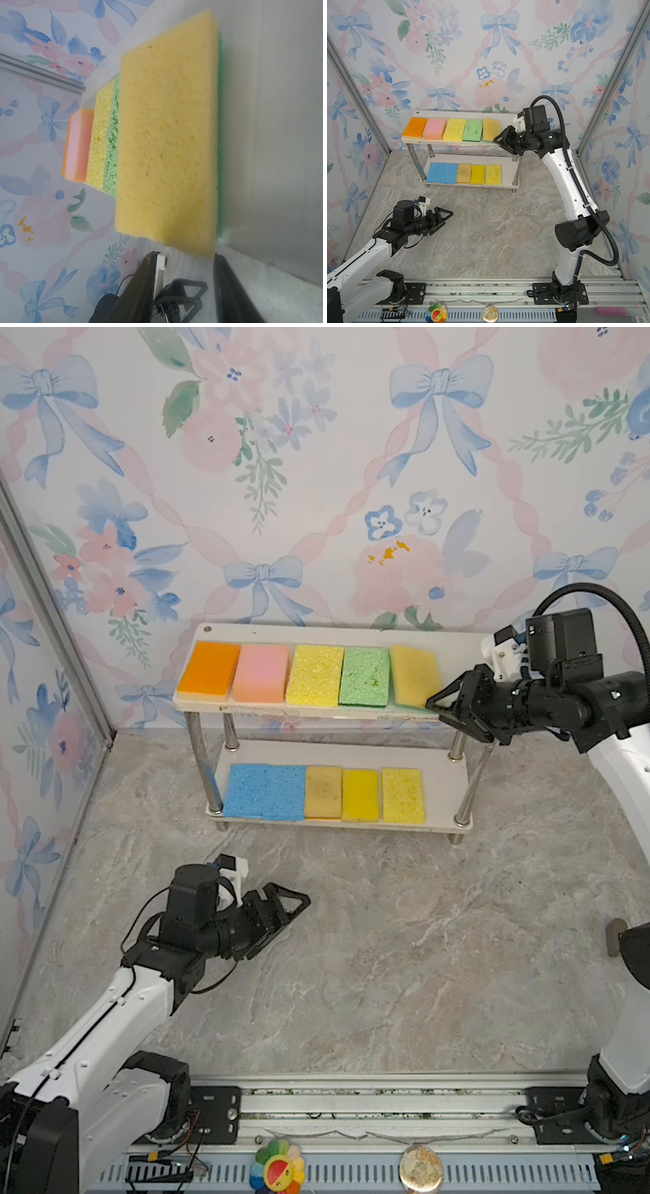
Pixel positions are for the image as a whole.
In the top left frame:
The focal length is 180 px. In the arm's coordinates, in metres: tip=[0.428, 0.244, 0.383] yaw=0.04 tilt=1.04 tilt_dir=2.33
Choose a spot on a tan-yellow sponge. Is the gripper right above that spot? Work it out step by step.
Tan-yellow sponge: pixel (166, 140)
Spot straight below the gripper: (203, 259)
Error right in the picture ≈ 0.000 m
Error up in the picture ≈ 0.061 m
Picture right, in the arm's axes = (cos(yaw), sin(yaw)) = (cos(0.04), sin(0.04)) = (0.999, 0.040)
Picture up, in the arm's axes = (-sin(yaw), cos(yaw)) = (-0.040, 0.999)
Move = error right * picture right + error up * picture up = 0.000 * (0.999, 0.040) + 0.061 * (-0.040, 0.999) = (-0.002, 0.061) m
Target = tip + move = (0.428, 0.244) + (-0.002, 0.061) = (0.426, 0.305) m
Distance to move = sqrt((-0.002)^2 + 0.061^2) = 0.061 m
Lined up (within 0.02 m)? 0.061 >= 0.02, so no
